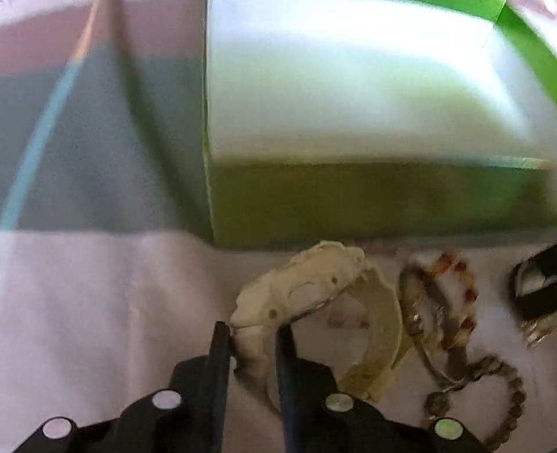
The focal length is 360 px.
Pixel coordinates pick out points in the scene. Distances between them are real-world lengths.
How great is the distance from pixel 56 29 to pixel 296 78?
0.823 feet

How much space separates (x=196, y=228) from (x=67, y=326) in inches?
3.31

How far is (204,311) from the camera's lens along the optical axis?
0.161 meters

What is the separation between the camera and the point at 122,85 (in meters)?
0.224

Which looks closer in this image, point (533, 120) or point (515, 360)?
point (515, 360)

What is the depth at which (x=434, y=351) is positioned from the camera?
0.536 ft

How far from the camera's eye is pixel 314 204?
14.8 centimetres

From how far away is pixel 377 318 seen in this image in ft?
0.441

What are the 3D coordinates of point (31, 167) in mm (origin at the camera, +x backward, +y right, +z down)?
(-191, -159, -41)

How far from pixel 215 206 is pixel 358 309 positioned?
0.283ft

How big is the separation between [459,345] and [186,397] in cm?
14.8

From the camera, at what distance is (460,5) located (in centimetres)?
25.3

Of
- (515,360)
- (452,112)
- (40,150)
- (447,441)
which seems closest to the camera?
(447,441)

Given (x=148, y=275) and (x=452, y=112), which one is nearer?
(x=148, y=275)

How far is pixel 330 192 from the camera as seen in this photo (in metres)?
0.141

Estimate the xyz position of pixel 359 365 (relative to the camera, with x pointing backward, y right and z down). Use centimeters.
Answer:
(-13.0, 3.2, 5.4)

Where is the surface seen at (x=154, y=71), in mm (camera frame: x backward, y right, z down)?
(-238, -90, -117)

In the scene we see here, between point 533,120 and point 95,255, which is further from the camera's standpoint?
point 533,120

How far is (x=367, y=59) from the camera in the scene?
10.44 inches

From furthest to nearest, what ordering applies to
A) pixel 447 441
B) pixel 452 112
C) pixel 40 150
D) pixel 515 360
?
pixel 452 112, pixel 40 150, pixel 515 360, pixel 447 441

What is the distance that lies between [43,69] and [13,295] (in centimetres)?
20.2

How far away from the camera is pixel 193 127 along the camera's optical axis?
0.213 metres

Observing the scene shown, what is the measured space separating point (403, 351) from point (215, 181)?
97 mm
